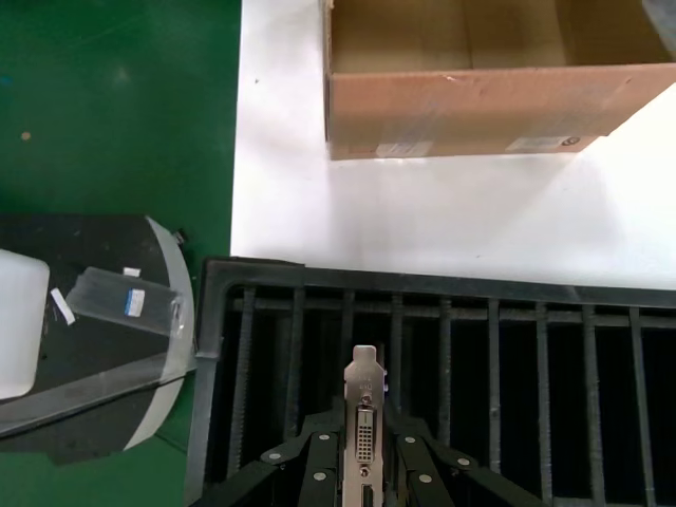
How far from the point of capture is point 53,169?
1.215 meters

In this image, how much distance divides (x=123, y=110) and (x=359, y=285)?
124.9 centimetres

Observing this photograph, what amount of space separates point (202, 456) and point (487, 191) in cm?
39.9

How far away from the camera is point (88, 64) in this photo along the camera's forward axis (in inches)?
50.52

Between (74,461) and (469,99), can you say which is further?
(74,461)

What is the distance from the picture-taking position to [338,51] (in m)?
0.506

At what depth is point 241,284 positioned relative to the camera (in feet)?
1.029

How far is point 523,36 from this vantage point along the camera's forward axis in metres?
0.519

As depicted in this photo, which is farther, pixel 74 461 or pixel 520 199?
pixel 74 461

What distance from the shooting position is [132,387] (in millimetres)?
876

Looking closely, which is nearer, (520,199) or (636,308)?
(636,308)

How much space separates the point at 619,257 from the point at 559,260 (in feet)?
0.238

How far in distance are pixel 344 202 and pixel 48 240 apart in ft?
2.634

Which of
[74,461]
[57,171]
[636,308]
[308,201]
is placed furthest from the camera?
[57,171]

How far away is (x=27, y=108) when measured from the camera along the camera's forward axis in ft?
4.100

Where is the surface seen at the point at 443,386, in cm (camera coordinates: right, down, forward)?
(8.0, 10.2, 32.3)

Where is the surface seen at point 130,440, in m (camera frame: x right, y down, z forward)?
(-0.443, 0.390, 0.865)

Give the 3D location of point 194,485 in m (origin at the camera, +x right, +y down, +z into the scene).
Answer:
(-0.100, 0.158, 0.283)

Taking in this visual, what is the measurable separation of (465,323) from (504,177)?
0.228m

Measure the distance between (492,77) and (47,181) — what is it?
1.321 m

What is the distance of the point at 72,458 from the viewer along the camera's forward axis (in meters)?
0.860

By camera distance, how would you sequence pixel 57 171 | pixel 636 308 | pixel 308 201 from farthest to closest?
pixel 57 171 > pixel 308 201 > pixel 636 308

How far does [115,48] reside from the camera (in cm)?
129.8
